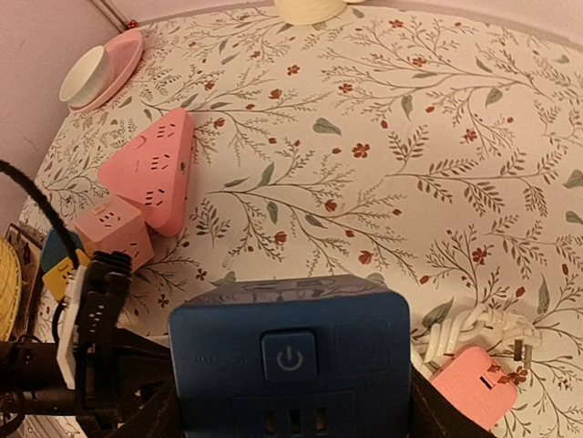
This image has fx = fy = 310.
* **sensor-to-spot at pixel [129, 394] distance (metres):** 0.16
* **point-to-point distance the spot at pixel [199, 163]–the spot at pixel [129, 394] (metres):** 0.25
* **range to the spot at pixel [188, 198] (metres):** 0.33
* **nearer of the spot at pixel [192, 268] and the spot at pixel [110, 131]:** spot at pixel [192, 268]
